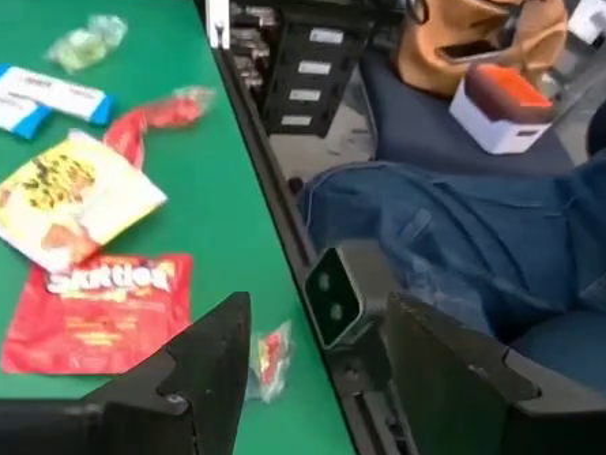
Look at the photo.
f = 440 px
Prompt: From the camera, how far is the spot at pixel (556, 319)? Answer in cm.
Response: Approx. 49.8 cm

Prompt: Based on this photo, what's the distance between the spot at pixel (215, 405) and the spot at pixel (98, 433)? Answer in cm.
Response: Approx. 3.6 cm

Prompt: How far off is the spot at pixel (23, 74) from whoever took this picture? Answer in cm.
Response: Approx. 30.6 cm

